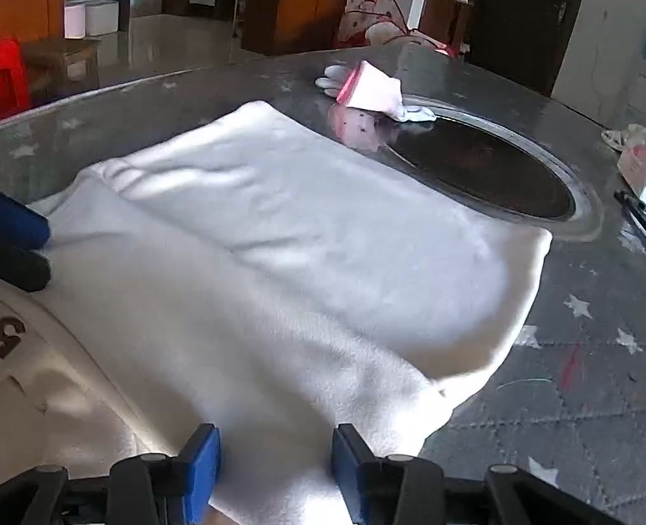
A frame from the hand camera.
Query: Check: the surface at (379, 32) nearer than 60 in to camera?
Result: nope
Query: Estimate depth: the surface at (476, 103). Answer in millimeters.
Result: It's roughly 685 mm from the lens.
